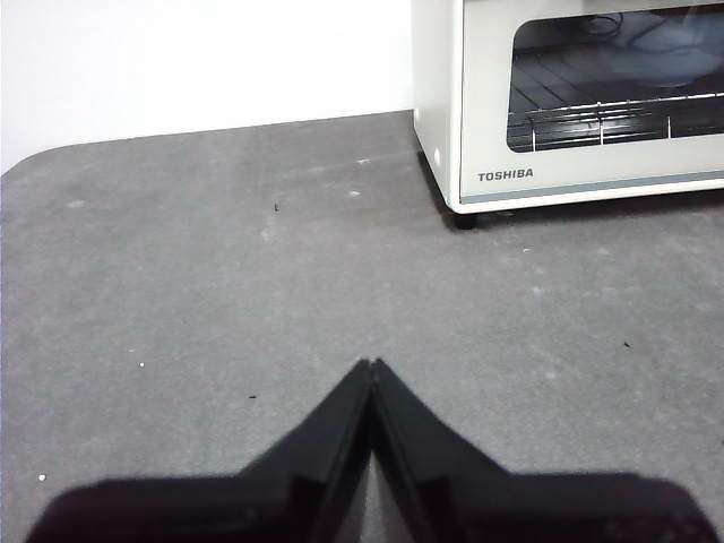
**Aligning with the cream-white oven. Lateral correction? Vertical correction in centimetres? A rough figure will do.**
8 cm right / 7 cm up.

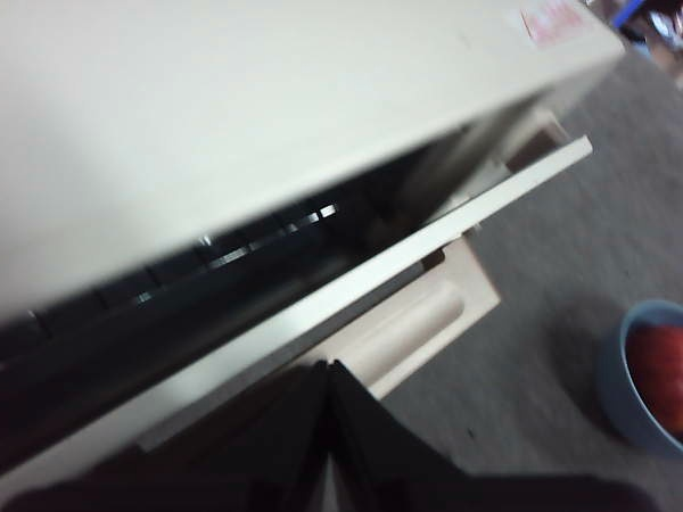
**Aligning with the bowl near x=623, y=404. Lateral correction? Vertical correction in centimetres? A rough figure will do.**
21 cm right / 14 cm down.

